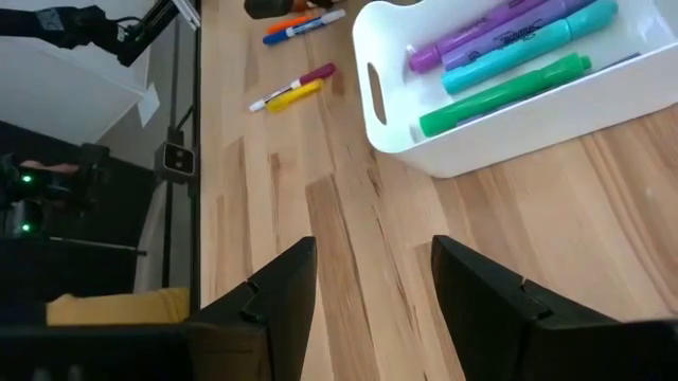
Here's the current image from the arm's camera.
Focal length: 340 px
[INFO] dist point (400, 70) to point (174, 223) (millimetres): 1989
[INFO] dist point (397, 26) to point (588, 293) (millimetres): 239
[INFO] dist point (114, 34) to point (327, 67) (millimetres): 626
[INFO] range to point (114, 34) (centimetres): 73.7
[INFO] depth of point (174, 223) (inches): 78.1
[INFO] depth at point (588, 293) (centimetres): 20.7
